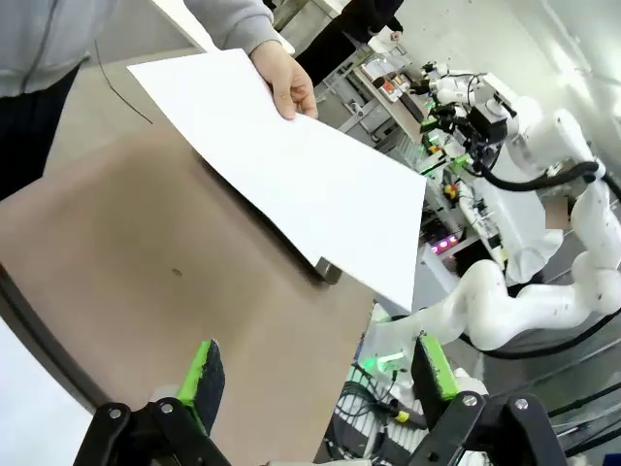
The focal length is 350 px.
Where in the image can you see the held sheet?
(292, 176)

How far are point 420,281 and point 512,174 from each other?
38.93 inches

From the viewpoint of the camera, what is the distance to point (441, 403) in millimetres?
100

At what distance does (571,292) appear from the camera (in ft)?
2.358

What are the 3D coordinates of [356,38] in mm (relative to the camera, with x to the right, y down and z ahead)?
(325, -1326, 2066)

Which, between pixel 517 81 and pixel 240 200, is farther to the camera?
pixel 517 81

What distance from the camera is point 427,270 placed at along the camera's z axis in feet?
6.921

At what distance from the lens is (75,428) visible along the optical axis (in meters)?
0.286

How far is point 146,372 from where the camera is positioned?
390mm

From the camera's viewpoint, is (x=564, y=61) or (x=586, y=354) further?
(x=564, y=61)

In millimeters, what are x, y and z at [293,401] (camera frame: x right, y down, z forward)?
(-23, 264, 523)

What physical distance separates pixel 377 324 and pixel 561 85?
468.1 cm

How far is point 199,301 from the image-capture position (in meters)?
0.499

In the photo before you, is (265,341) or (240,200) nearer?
(265,341)

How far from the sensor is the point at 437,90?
2.011 m

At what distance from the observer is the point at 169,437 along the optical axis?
0.078 m

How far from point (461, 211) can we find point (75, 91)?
2568 mm

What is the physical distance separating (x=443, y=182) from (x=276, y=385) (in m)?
2.165
